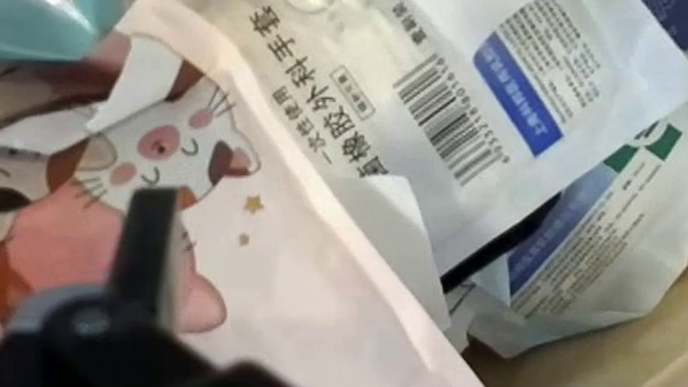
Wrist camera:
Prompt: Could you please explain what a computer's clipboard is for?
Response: It temporarily holds content you have copied or cut so that you can paste it somewhere else.

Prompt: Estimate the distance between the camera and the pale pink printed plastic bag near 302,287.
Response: 284mm.

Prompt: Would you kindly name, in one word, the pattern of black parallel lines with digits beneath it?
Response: Barcode

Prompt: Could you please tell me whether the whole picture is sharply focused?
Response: No, the picture is rather soft overall, and the dark gripper part in the foreground is especially blurry.

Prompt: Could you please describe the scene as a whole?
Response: Several pieces of packaging lie close together, including a pale pink one with cartoon cats and white ones with Chinese text and blue print. A dark, blurry gripper part reaches in from the lower left, and something teal is partly visible in the top left corner.

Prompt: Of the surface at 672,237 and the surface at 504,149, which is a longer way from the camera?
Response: Farther: the surface at 672,237

